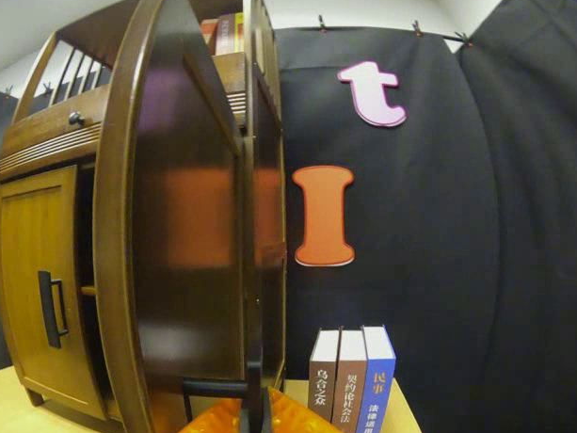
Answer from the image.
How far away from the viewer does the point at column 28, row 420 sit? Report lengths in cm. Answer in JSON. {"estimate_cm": 32.1}
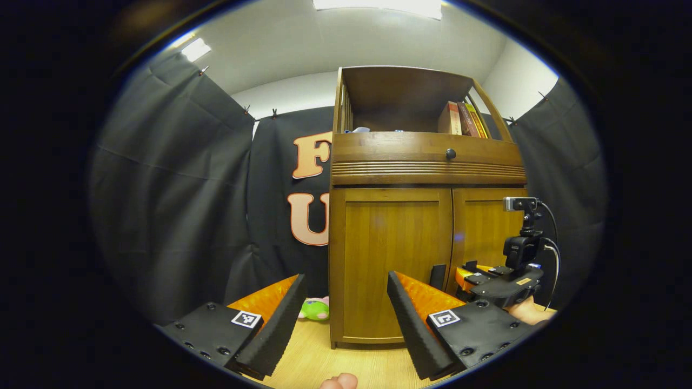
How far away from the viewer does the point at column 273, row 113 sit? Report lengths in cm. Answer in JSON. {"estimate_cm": 113.0}
